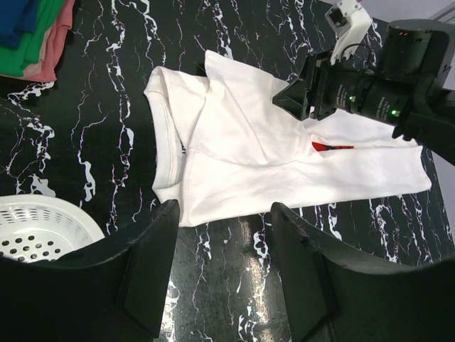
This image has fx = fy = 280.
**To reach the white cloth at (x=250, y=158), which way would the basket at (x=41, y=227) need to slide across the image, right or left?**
right

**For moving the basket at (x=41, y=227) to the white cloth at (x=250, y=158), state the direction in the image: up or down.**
up

